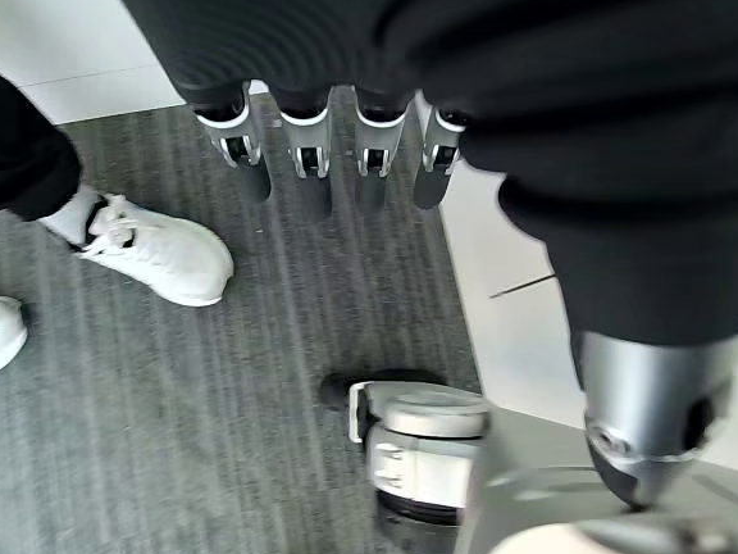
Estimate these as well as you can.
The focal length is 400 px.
- Along the viewing direction, how far away is the spot at pixel [119, 228]?
a) 470 millimeters
b) 265 millimeters
- a) 470 millimeters
- If you measured straight from the spot at pixel [654, 355] to the spot at pixel [119, 228] with a ruler, what would you get?
a) 204 millimeters
b) 528 millimeters
c) 851 millimeters
d) 328 millimeters
- b) 528 millimeters
- From the camera's viewpoint, is the spot at pixel [623, 91] closer in than the spot at pixel [408, 514]?
a) No
b) Yes
- b) Yes
- Between the spot at pixel [319, 185] and the spot at pixel [341, 405], how much farther out is the latter?
a) 404 millimeters
b) 648 millimeters
c) 1040 millimeters
- a) 404 millimeters
- Does the gap between the lens and the spot at pixel [163, 49] exceed 40 millimeters?
a) Yes
b) No
- a) Yes
- From where this photo was taken, how far away is the spot at pixel [654, 355]?
a) 35 millimeters
b) 138 millimeters
c) 69 millimeters
- c) 69 millimeters
- Not the pixel distance, the real one: how far is the spot at pixel [623, 91] from the spot at pixel [408, 514]?
a) 272 millimeters
b) 153 millimeters
- a) 272 millimeters
- Next, the distance between the spot at pixel [163, 49] and the spot at pixel [319, 185].
a) 103 millimeters
b) 70 millimeters
- a) 103 millimeters
